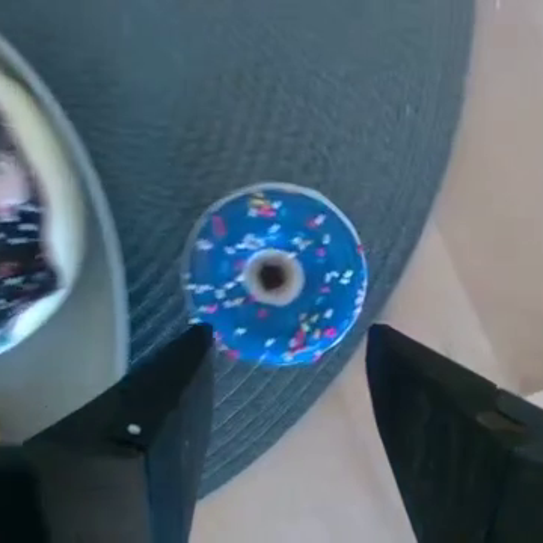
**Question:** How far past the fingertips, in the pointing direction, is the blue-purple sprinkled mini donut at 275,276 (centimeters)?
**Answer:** about 2.7 cm

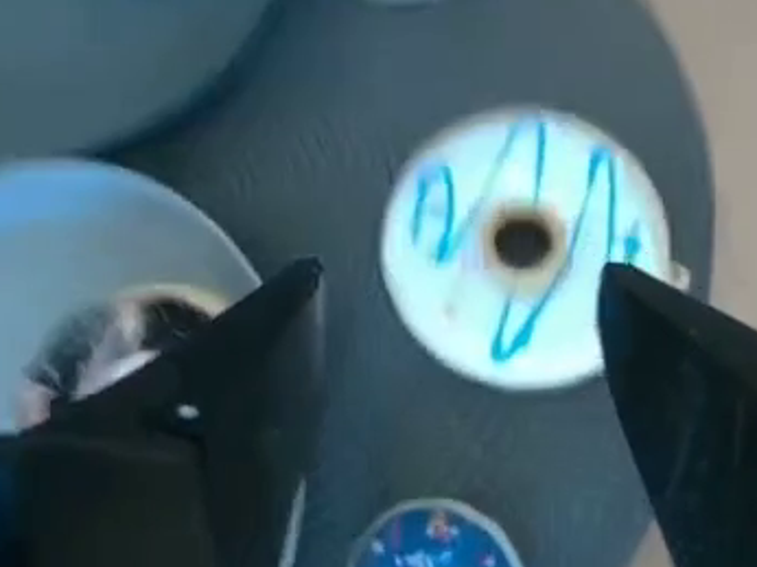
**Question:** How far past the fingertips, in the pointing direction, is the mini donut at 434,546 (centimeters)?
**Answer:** about 4.6 cm

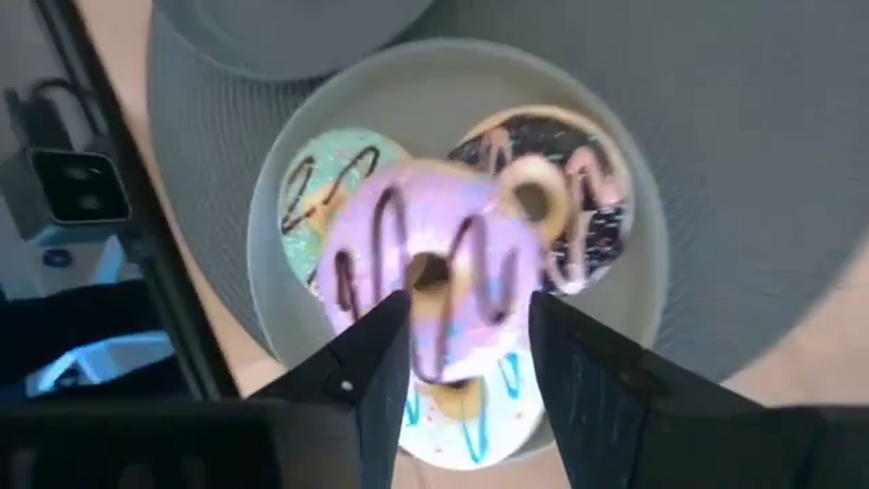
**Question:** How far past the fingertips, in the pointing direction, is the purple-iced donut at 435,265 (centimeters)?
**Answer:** about 4.8 cm

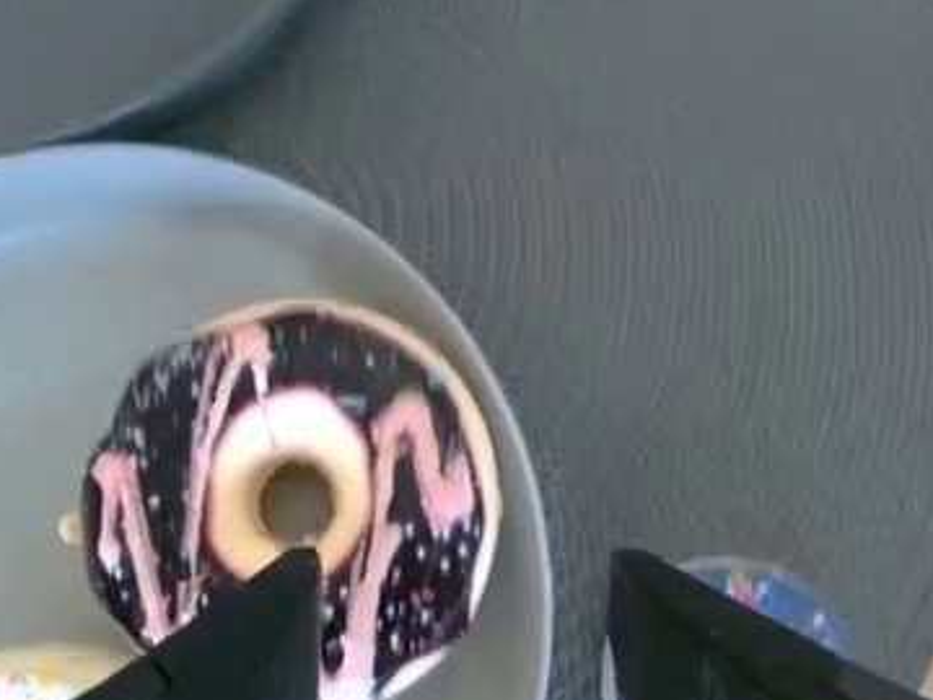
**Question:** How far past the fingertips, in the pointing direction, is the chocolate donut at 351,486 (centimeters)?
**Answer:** about 5.1 cm

